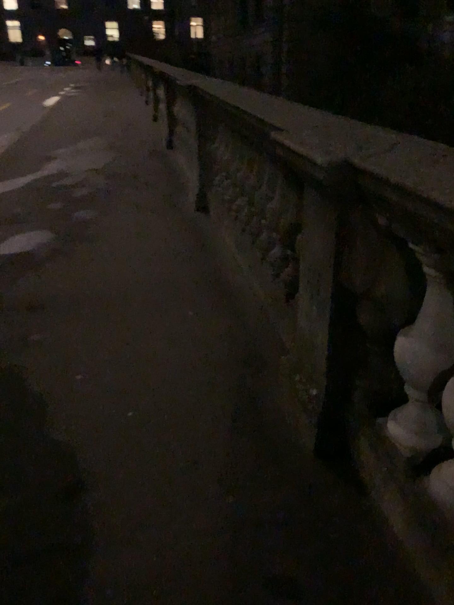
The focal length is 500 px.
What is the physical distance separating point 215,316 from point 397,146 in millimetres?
1560

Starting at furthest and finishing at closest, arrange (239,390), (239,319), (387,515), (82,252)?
(82,252), (239,319), (239,390), (387,515)

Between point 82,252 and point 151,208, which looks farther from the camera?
point 151,208

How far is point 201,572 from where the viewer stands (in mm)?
1444

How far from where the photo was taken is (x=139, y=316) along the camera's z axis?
9.48ft

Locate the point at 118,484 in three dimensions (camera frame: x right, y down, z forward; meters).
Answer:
(-0.38, 0.66, 1.76)

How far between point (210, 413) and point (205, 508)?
1.61 feet

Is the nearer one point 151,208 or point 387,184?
point 387,184

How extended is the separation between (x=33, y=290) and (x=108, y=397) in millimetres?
1414

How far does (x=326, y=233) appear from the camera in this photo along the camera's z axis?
5.35 feet

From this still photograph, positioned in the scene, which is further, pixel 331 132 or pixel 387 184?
pixel 331 132

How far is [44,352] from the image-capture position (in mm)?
2584

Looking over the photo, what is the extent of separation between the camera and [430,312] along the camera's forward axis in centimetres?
136

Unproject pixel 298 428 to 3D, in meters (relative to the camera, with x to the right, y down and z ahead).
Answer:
(0.28, 0.51, 1.96)

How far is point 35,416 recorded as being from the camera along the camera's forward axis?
212 cm

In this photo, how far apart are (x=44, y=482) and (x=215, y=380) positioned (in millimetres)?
832

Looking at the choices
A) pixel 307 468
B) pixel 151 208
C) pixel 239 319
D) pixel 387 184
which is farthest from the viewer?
pixel 151 208

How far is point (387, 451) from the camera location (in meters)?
1.57

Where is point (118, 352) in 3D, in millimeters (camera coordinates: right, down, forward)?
(-547, 285, 2549)

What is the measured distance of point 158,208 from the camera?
4902mm

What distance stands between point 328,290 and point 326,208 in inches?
11.0

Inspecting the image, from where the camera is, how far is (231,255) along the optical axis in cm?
361

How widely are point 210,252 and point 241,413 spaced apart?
1.82 meters
